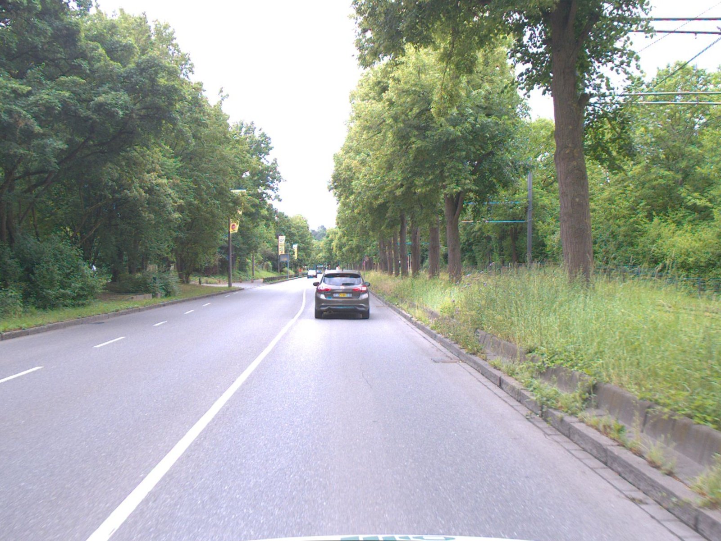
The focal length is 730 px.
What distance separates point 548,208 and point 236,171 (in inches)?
1360

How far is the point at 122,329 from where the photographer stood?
67.3 ft

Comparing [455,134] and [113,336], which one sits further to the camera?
[455,134]

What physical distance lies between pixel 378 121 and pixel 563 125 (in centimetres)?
1413

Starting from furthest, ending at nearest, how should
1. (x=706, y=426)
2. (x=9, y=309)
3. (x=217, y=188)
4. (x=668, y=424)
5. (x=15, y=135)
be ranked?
(x=217, y=188) > (x=9, y=309) > (x=15, y=135) > (x=668, y=424) > (x=706, y=426)

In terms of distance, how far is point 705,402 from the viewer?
18.7ft

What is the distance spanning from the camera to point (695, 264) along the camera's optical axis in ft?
126

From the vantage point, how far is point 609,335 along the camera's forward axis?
7997 mm

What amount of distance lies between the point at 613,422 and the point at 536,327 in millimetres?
4172

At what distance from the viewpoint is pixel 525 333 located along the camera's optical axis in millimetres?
11008

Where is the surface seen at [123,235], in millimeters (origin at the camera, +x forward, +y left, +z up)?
(37207, 12113, 1702)

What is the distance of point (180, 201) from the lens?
125 feet

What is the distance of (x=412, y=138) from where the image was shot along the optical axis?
27.6m

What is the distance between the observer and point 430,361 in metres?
12.5

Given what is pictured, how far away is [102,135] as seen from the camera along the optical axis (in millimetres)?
23087

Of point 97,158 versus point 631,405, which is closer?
point 631,405

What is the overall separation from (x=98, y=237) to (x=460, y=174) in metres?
19.4

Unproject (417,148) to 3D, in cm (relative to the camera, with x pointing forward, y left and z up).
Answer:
(2721, -215, 436)

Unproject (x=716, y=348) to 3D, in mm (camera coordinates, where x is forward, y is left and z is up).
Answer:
(6275, -3068, -636)

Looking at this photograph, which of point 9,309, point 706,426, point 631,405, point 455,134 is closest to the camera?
point 706,426

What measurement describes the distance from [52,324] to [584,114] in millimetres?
14925

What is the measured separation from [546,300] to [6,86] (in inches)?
595
